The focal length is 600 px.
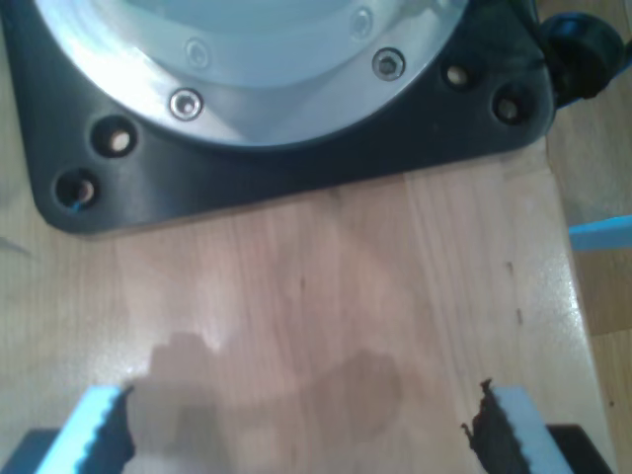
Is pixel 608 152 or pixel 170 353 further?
pixel 608 152

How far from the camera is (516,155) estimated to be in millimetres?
173

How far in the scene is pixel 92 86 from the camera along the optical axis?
0.16 meters

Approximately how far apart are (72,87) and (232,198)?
52 millimetres

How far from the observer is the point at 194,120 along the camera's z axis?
15.2 centimetres

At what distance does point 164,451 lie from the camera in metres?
0.17

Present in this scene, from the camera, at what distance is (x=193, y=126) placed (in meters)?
0.15

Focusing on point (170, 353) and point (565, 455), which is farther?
point (170, 353)

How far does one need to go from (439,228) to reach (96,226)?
0.314 feet

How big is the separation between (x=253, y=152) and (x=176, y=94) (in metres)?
0.02

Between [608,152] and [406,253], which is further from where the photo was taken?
[608,152]

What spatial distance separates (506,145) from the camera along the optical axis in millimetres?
169

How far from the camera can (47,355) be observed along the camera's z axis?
169 millimetres

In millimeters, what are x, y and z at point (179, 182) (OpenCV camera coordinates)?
(-38, -16, 167)

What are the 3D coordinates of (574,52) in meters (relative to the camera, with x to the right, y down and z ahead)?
(0.071, -0.052, 0.167)

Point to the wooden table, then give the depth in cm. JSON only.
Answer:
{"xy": [346, 277], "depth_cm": 17.1}

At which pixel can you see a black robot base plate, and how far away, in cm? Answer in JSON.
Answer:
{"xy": [297, 168], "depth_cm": 15.5}

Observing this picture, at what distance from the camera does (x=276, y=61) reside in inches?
4.48

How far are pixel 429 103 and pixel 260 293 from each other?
0.07 metres
